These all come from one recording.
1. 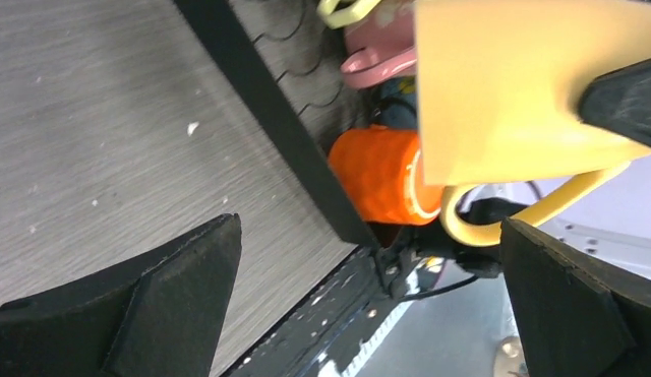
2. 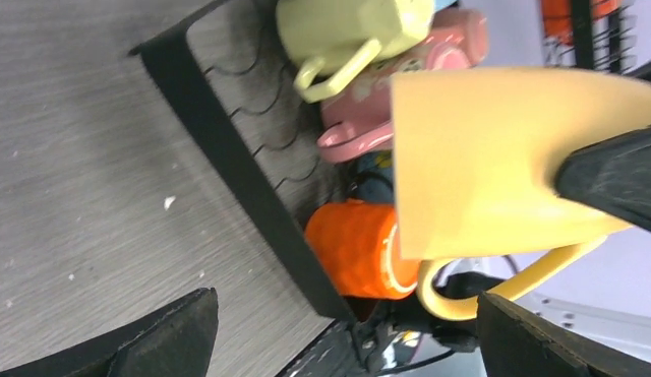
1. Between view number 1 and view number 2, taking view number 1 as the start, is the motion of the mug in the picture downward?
yes
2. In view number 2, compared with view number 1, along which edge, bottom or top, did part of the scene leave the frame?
bottom
